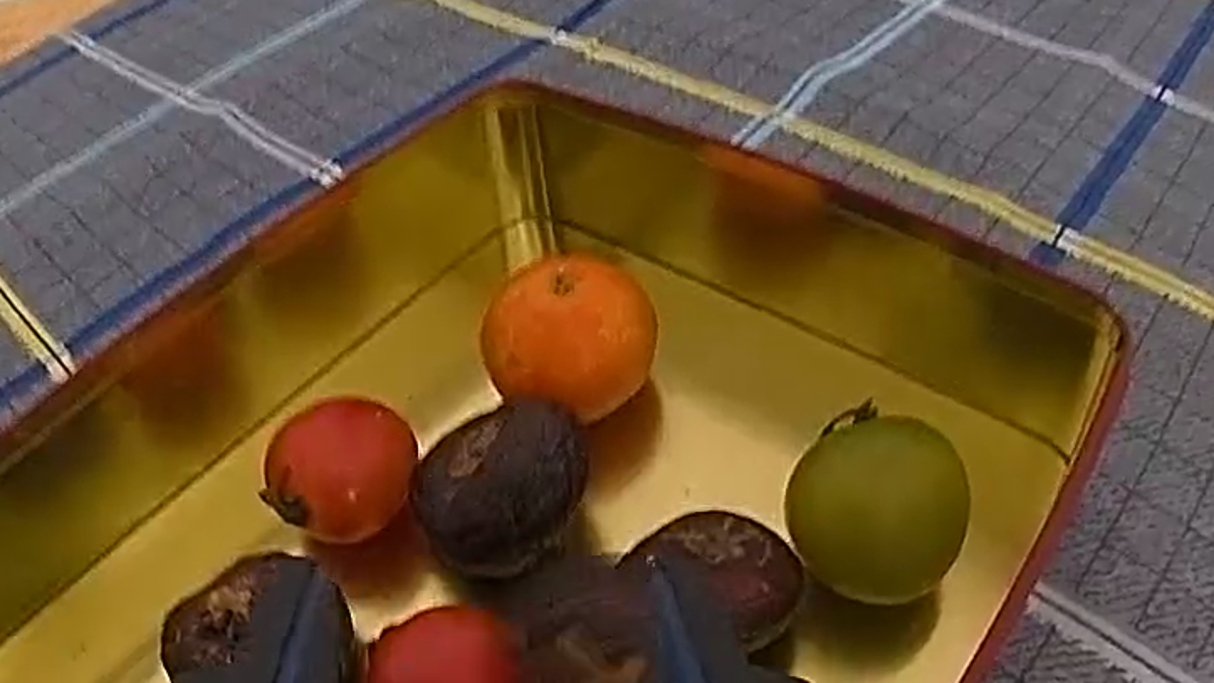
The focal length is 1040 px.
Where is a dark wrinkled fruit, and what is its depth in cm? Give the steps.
Position in the image: (497, 485)
Edges: (425, 531), (585, 451)
Size in the image = √((585 − 425)² + (531 − 451)²) = 179 px
True size ≈ 3.6 cm
Distance = focal length × true size ÷ size in the image = 1040 × 3.6 ÷ 179 = 20.9 cm
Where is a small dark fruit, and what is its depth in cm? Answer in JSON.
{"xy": [581, 613], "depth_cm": 17.4}
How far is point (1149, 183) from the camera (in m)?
0.274
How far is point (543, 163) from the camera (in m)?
0.279
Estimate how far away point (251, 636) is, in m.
0.101
